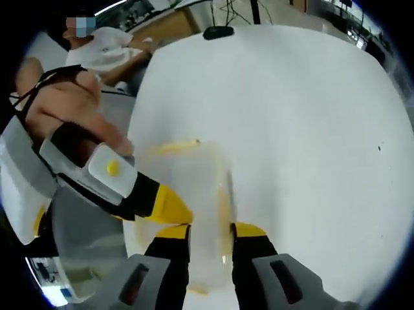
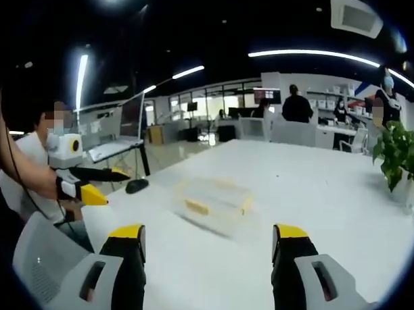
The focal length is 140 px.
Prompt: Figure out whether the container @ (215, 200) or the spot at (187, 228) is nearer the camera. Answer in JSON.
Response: {"result": "spot at (187, 228)"}

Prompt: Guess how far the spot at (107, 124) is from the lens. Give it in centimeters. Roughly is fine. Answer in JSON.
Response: {"result_cm": 393}

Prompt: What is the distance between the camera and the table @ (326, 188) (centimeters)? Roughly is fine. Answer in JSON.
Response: {"result_cm": 36}

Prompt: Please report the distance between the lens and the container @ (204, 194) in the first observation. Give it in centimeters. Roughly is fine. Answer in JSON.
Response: {"result_cm": 21}

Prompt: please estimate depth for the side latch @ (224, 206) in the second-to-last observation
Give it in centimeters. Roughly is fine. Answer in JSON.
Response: {"result_cm": 19}

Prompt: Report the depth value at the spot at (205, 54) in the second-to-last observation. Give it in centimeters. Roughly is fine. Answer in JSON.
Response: {"result_cm": 29}

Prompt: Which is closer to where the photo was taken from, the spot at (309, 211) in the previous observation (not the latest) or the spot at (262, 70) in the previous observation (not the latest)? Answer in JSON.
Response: {"result": "spot at (309, 211) in the previous observation (not the latest)"}

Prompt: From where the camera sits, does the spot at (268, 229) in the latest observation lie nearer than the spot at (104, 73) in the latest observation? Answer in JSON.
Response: {"result": true}

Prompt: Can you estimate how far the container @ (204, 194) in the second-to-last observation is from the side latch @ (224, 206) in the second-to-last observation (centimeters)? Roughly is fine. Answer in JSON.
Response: {"result_cm": 4}

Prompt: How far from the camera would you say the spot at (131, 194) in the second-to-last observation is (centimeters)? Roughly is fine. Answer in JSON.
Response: {"result_cm": 7}

